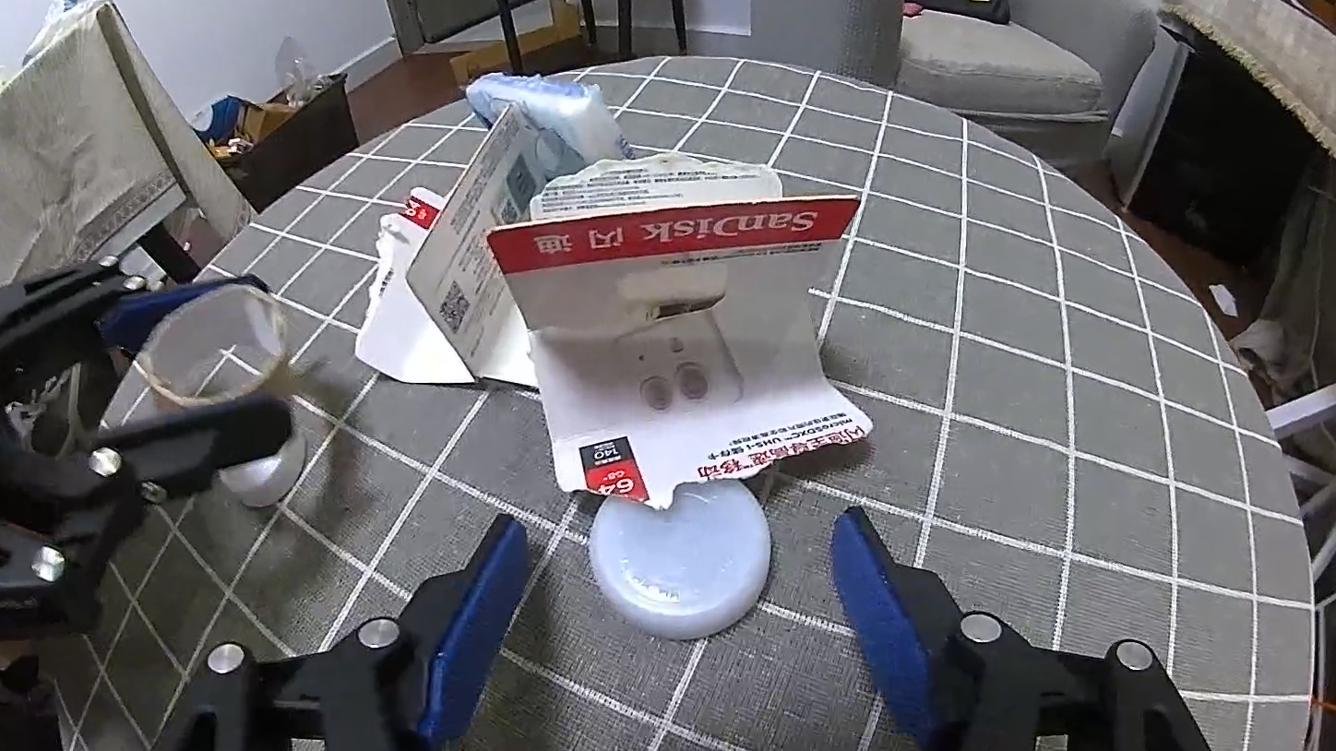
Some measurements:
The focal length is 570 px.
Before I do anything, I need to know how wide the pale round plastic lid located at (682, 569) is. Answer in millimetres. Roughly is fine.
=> 37
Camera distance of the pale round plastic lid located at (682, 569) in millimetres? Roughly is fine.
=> 111
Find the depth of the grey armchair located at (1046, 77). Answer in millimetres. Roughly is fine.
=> 719
